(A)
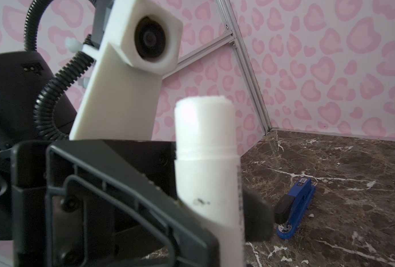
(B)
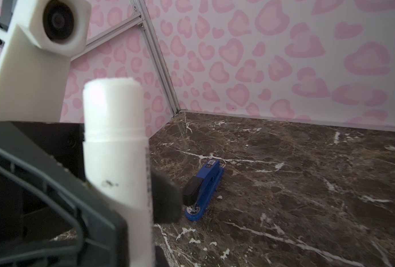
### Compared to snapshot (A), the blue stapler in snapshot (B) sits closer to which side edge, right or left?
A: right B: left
B: left

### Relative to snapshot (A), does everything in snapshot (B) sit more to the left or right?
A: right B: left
B: left

